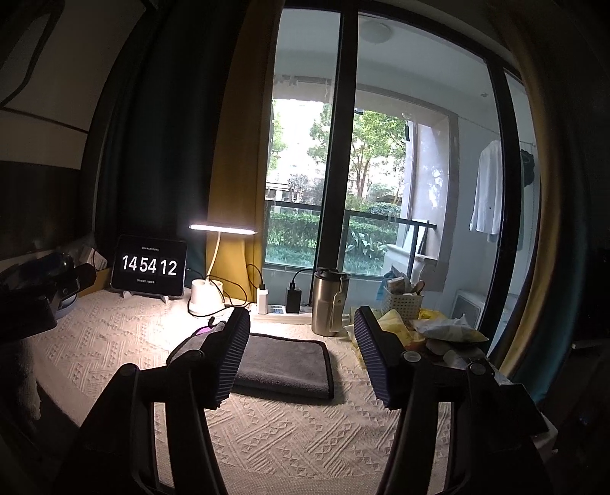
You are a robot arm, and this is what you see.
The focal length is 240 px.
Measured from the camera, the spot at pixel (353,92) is 27.2 in away.
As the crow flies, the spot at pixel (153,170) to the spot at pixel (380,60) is 95.7 in.
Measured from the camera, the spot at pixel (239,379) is 13.3 in away.
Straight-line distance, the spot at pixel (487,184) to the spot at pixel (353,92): 58.0 in.
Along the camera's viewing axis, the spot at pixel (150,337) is 16.0 in out.
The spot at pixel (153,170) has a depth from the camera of 24.5 in.
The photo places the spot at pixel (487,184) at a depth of 54.8 in.
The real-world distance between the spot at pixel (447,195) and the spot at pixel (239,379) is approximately 93.7 in.
